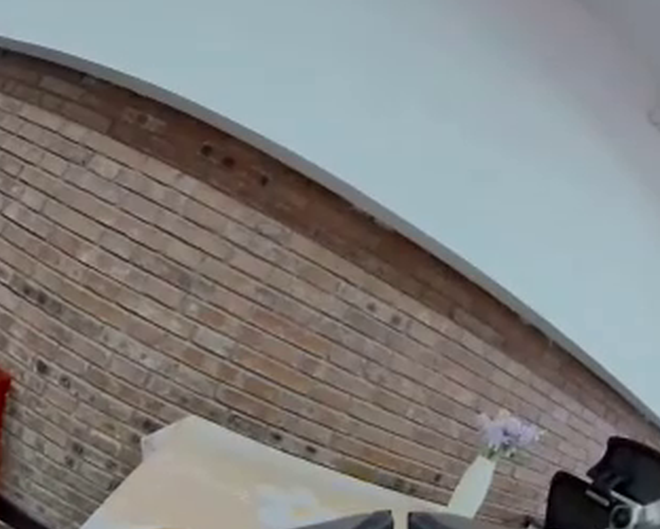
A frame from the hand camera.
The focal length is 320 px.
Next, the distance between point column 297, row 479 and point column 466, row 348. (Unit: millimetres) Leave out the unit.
687
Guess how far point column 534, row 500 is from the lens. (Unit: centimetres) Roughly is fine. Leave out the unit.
90
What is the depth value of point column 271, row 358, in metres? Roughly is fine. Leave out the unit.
0.89
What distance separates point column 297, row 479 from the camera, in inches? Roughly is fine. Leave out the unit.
24
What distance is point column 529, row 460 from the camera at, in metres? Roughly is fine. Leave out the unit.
0.93
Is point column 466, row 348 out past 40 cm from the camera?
Yes.
